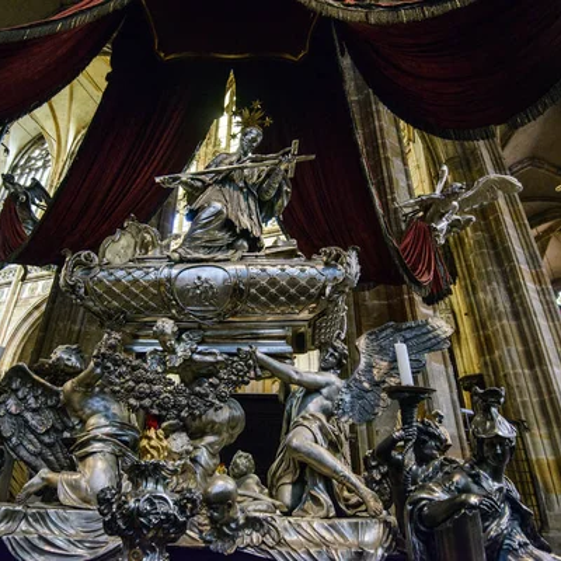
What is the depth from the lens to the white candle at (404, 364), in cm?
180.4
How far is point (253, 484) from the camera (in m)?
1.782
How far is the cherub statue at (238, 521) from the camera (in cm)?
144.2
